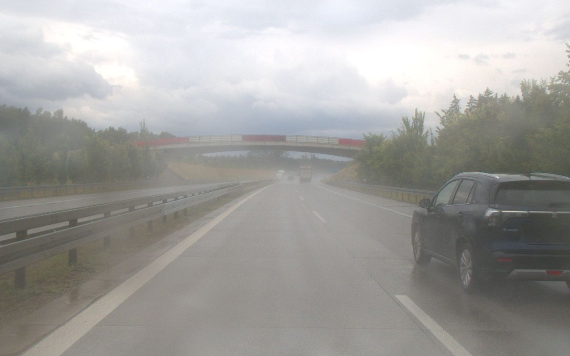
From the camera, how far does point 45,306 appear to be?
6855mm

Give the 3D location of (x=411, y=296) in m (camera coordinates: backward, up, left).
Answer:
(-7.70, -1.48, -1.66)

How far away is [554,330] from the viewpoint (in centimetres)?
563

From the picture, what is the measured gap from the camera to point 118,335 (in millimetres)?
5673

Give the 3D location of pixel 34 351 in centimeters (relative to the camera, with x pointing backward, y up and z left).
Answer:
(-502, -141, 214)

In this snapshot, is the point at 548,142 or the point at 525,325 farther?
the point at 548,142

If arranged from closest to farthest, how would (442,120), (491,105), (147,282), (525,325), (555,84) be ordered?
1. (525,325)
2. (147,282)
3. (555,84)
4. (491,105)
5. (442,120)

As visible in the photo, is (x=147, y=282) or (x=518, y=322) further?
(x=147, y=282)

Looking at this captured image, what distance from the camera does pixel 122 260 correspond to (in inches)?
413

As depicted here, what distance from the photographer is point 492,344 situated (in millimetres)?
5693

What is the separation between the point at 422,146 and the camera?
48.4 metres

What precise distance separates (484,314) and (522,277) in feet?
3.21

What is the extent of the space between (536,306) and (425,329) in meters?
1.08

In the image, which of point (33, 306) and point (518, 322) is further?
point (33, 306)

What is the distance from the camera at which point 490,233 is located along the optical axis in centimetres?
591

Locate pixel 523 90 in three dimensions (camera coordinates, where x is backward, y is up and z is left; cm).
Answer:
(-2816, 402, -1149)

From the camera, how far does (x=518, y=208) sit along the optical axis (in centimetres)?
592

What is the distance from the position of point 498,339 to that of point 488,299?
0.94m

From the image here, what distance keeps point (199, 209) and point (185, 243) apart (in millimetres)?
12752

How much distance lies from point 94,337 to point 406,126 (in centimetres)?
4802

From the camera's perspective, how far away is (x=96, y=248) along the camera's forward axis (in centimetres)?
1233

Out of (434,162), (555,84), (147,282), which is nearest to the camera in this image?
(147,282)

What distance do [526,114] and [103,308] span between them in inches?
1035
